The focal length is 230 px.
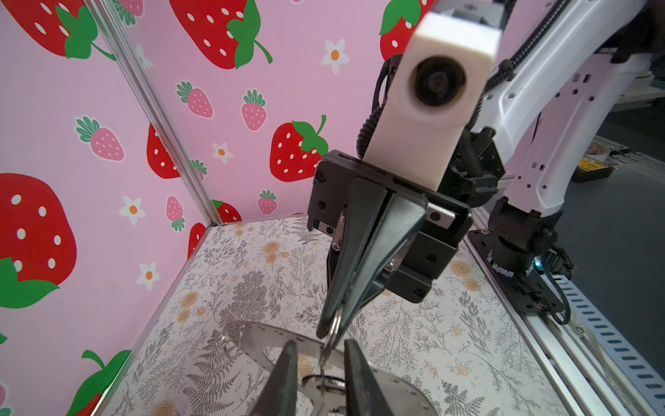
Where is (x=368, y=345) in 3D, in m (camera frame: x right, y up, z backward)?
(0.080, -0.205, -0.404)

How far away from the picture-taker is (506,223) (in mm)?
393

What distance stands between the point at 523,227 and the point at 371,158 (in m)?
0.371

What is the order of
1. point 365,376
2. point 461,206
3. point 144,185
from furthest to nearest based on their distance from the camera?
point 144,185 > point 461,206 > point 365,376

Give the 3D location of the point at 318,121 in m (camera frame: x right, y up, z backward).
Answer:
(-0.012, 0.242, -0.619)

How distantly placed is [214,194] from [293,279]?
0.421 m

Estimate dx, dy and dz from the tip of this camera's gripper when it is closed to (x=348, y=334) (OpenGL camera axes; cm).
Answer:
(4.8, -14.6, -32.9)

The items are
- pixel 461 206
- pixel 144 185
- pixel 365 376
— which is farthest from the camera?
pixel 144 185

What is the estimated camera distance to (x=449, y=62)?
9.4 cm

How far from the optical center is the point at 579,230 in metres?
0.506

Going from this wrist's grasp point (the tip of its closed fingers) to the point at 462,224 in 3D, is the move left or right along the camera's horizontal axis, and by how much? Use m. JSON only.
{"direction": "right", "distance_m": 0.086}

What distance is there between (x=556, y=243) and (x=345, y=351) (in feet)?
2.078

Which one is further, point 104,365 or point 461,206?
point 104,365

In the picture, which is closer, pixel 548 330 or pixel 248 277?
pixel 548 330

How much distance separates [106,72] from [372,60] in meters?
0.587

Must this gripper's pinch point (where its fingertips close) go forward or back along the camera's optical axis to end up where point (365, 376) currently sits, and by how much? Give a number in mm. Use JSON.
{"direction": "back", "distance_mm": 22}

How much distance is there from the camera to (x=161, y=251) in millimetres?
595

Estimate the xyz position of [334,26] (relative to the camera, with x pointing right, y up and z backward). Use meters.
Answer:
(0.026, 0.388, -0.504)

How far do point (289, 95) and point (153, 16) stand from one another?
0.318 m

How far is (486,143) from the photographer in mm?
226

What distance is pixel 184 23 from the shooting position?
0.511m

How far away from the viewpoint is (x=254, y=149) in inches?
26.48

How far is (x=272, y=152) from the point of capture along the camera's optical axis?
2.212 feet

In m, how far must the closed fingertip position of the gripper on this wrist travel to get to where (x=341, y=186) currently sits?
0.092

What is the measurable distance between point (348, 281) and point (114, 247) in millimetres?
586

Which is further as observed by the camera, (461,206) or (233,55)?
(233,55)

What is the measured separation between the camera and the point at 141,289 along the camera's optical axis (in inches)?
20.95
